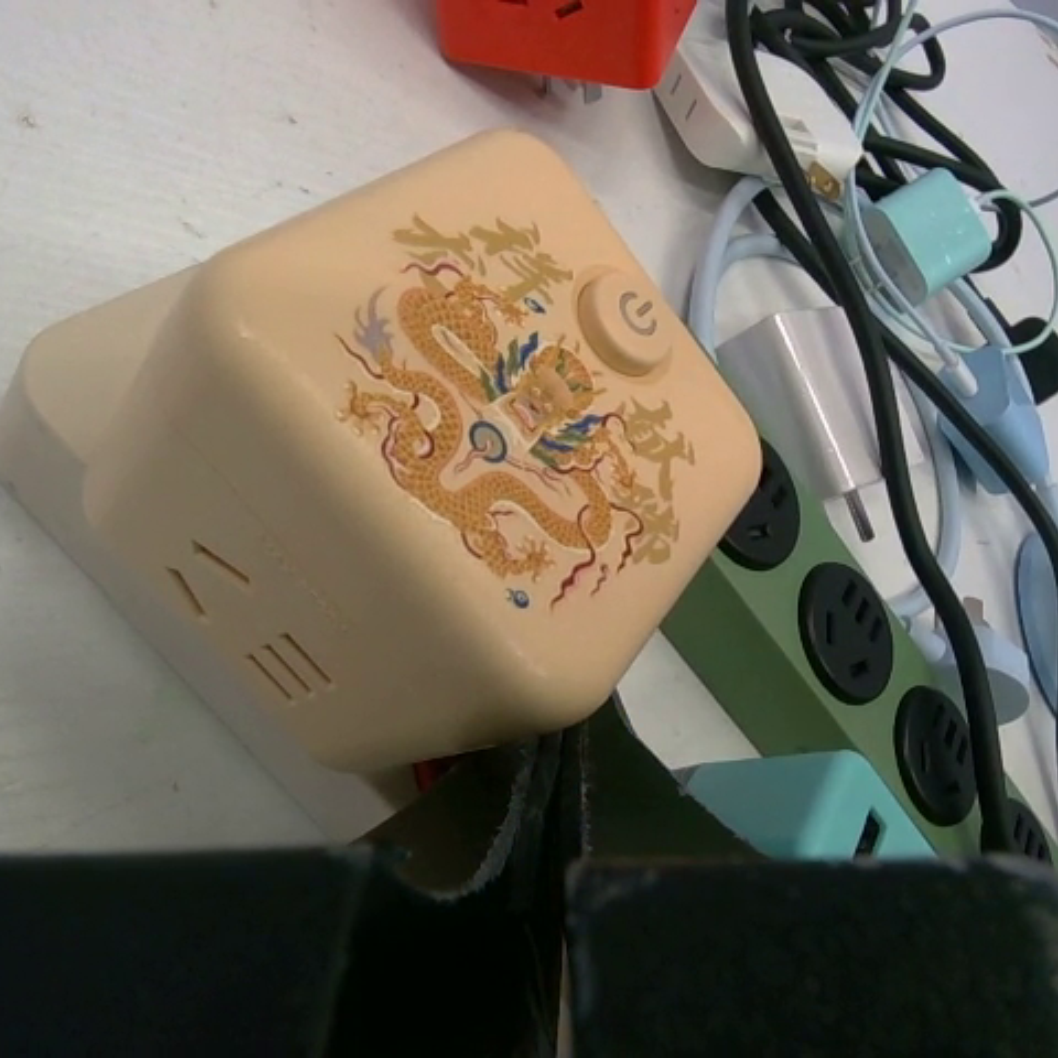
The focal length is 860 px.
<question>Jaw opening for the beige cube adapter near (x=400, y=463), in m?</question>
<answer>It measures about 0.059 m.</answer>
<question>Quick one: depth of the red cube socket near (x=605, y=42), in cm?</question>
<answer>About 21.0 cm from the camera.</answer>
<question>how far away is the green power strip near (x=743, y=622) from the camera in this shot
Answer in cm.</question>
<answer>20.4 cm.</answer>
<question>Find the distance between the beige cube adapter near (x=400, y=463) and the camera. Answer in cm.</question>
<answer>The beige cube adapter near (x=400, y=463) sits about 8.6 cm away.</answer>
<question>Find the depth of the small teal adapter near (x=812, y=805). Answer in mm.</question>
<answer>126 mm or so.</answer>
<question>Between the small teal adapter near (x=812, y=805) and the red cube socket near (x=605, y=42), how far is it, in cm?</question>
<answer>Best guess: 18.4 cm.</answer>
